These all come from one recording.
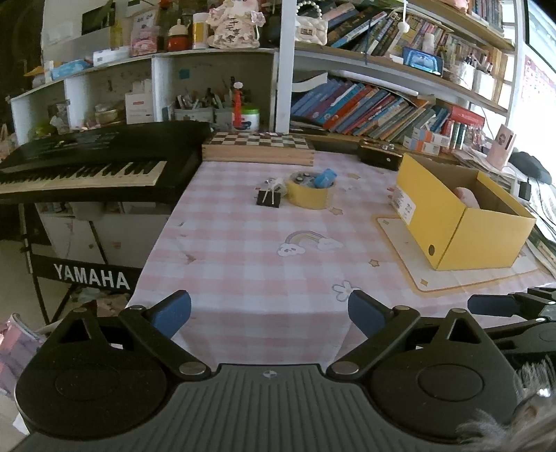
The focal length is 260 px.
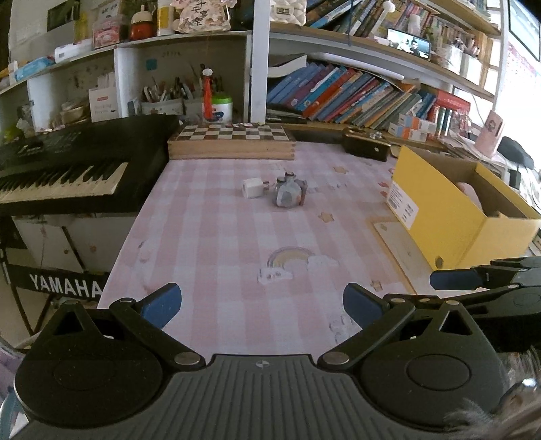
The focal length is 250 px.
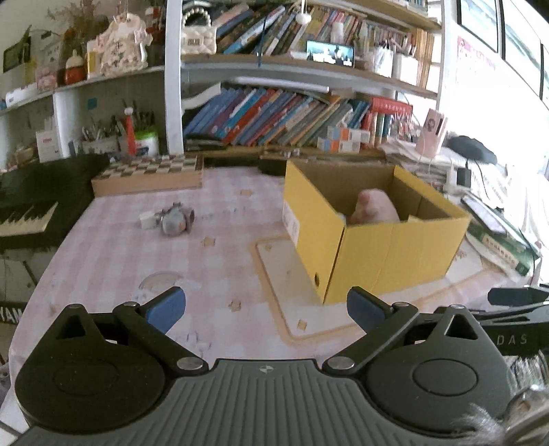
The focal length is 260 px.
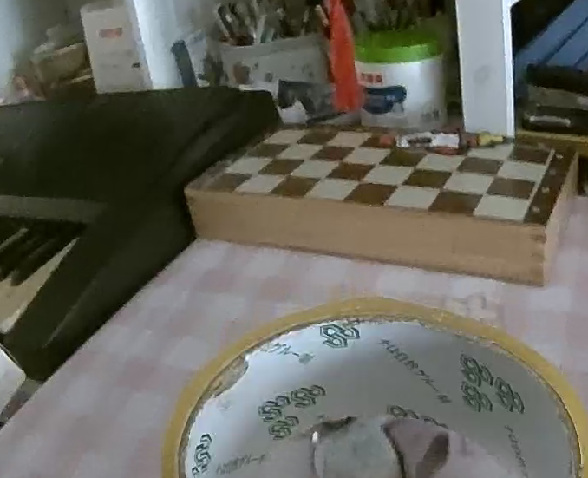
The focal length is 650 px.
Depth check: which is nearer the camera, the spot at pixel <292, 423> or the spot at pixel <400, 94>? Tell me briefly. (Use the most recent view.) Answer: The nearer one is the spot at pixel <292, 423>.
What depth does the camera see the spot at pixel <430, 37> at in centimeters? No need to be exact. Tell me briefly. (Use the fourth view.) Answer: Depth: 62 centimeters.
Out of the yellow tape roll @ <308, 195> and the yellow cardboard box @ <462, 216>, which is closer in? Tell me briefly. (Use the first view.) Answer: That's the yellow cardboard box.
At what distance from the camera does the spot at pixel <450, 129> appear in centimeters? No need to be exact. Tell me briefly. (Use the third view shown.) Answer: 114 centimeters from the camera.
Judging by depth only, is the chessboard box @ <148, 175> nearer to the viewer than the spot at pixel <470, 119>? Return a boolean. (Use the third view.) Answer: true
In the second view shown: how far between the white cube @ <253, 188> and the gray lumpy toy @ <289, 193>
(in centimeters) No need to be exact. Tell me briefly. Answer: About 6 centimeters, straight-line.
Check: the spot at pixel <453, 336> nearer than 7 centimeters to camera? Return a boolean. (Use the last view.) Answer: false
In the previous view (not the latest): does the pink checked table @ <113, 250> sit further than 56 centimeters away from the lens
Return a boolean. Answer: false
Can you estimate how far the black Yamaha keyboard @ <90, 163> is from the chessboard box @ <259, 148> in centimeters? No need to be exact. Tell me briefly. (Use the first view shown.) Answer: ~47 centimeters
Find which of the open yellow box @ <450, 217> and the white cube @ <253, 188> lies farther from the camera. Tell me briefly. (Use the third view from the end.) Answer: The white cube is farther.
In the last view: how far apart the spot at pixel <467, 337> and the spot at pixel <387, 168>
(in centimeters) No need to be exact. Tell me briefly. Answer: Approximately 36 centimeters.
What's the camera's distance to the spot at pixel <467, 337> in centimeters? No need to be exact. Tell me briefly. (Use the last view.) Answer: It's 13 centimeters away.
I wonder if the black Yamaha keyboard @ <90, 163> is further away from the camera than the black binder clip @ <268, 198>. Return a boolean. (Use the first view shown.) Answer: true
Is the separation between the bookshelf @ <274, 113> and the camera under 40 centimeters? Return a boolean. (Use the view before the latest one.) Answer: false
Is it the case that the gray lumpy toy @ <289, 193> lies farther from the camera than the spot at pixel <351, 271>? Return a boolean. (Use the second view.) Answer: true
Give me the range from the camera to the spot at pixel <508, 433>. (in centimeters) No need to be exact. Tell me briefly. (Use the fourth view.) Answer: Looks like 13 centimeters.
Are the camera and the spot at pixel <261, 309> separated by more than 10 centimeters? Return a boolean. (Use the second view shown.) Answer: true
